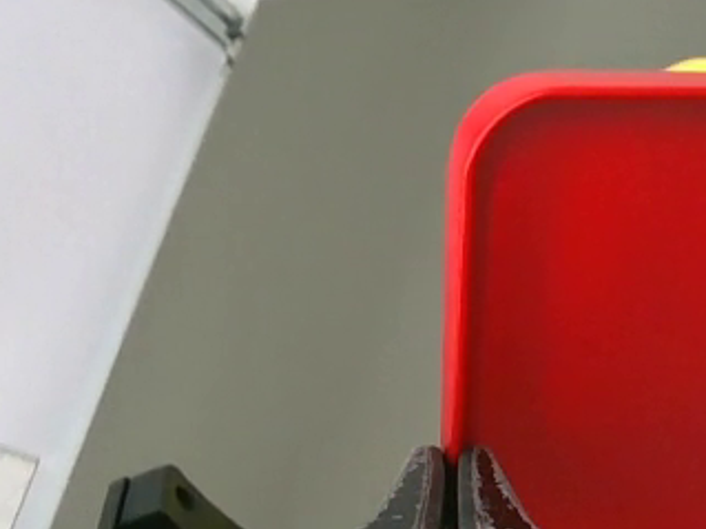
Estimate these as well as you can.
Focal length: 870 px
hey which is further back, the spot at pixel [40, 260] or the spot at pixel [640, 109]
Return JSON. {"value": "spot at pixel [40, 260]"}
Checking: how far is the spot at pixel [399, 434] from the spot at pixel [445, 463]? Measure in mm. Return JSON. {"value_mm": 440}
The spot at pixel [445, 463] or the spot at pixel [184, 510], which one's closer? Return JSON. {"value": "spot at pixel [445, 463]"}
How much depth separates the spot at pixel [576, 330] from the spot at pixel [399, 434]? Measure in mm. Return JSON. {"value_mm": 425}
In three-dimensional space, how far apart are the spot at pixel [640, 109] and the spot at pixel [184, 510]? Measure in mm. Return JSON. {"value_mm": 162}
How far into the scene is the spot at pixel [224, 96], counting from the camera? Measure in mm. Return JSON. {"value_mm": 840}
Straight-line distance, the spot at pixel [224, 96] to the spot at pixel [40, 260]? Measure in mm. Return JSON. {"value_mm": 219}
